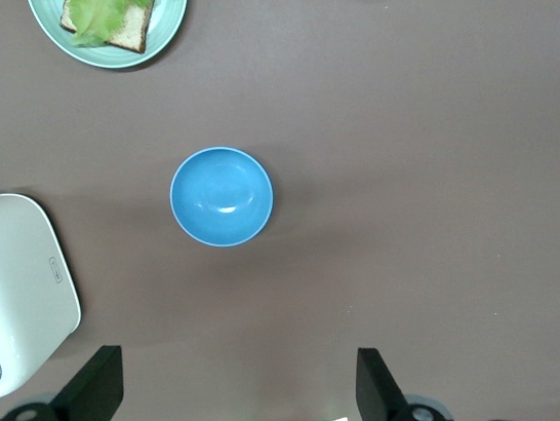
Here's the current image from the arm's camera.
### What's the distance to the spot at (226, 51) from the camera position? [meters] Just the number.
0.52

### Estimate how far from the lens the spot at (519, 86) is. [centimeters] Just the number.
55

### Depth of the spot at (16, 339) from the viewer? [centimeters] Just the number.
46

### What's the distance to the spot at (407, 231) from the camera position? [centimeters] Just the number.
60

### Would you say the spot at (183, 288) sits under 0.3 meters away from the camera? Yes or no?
No.

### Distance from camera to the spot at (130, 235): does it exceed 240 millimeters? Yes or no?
Yes.

